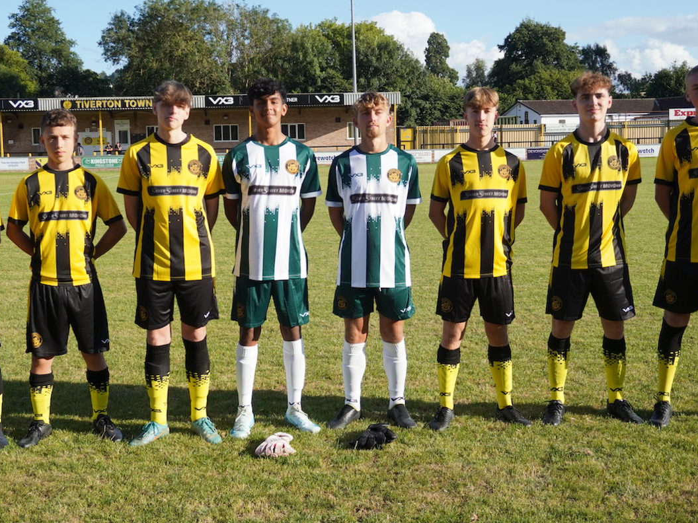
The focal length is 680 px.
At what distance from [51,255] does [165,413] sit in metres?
1.19

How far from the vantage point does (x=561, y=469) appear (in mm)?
3646

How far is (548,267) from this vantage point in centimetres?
920

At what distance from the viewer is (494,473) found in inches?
142

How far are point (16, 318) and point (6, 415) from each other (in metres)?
2.72

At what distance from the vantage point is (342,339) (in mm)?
6166

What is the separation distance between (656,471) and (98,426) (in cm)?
323

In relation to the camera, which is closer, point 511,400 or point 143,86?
point 511,400

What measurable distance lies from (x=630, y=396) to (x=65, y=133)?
4066 millimetres

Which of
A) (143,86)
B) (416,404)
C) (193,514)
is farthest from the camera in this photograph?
(143,86)

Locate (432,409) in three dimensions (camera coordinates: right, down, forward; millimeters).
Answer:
(562, 1000, 4576)

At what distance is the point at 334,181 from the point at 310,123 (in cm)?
4120

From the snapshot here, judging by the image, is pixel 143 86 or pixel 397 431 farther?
pixel 143 86

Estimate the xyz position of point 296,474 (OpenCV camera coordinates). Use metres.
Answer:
(-0.28, 1.14, 3.61)

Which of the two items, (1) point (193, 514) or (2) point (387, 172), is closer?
(1) point (193, 514)

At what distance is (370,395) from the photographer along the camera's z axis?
486 centimetres

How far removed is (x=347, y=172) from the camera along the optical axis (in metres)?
4.20

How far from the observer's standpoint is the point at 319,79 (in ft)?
183

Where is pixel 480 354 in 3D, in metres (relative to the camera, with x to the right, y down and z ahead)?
(1.11, 0.79, 5.74)

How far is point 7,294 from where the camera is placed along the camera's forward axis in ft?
26.1

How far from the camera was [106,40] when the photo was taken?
196 feet

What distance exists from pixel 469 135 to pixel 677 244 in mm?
1463

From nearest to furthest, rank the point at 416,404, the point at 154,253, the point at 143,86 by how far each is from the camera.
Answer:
the point at 154,253 → the point at 416,404 → the point at 143,86
